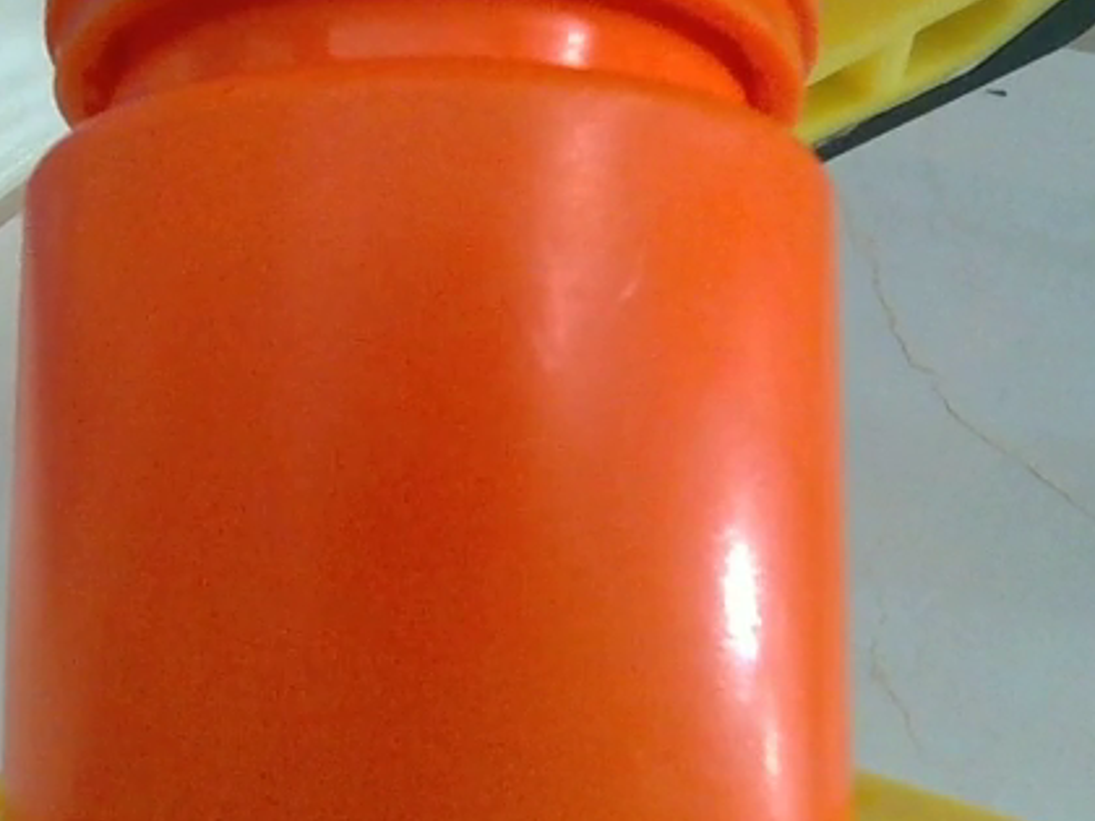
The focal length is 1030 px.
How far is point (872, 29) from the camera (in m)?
0.086
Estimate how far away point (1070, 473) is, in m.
0.354
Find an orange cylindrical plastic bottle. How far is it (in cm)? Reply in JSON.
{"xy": [428, 705], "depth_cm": 5.3}
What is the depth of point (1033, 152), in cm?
48.0
